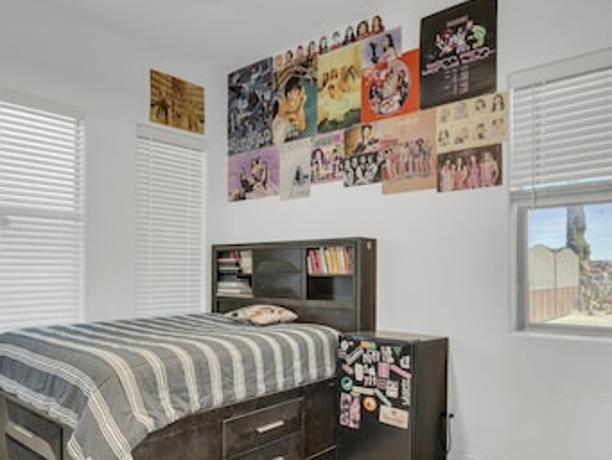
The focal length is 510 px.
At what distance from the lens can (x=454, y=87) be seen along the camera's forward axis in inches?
128

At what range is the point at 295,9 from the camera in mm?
3545

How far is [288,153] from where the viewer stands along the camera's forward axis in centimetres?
397

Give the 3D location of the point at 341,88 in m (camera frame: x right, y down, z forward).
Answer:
(0.21, -0.95, 3.71)

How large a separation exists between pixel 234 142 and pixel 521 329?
2.50 metres

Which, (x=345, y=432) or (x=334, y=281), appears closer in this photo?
(x=345, y=432)

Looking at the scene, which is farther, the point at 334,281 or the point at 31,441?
the point at 334,281

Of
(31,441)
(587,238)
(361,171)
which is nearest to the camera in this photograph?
(31,441)

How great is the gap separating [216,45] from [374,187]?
64.5 inches

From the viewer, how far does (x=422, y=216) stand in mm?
3334

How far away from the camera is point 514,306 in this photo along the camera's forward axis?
3.05 m

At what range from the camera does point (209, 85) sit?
13.8 feet

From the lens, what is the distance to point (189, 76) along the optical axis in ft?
13.3

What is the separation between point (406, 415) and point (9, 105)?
9.59 feet

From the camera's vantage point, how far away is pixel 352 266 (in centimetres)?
338

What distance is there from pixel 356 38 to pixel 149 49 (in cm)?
147

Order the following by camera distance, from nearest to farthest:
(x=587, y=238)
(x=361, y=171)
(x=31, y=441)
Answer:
(x=31, y=441)
(x=587, y=238)
(x=361, y=171)

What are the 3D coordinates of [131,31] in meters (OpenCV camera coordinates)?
(-1.24, -1.40, 3.55)

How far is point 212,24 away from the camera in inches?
142

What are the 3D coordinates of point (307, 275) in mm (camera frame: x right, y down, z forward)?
(-12, 326, 3604)

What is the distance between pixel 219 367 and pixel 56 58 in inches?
90.8

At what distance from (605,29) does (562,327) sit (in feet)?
4.87

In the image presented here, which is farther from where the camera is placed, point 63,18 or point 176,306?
point 176,306
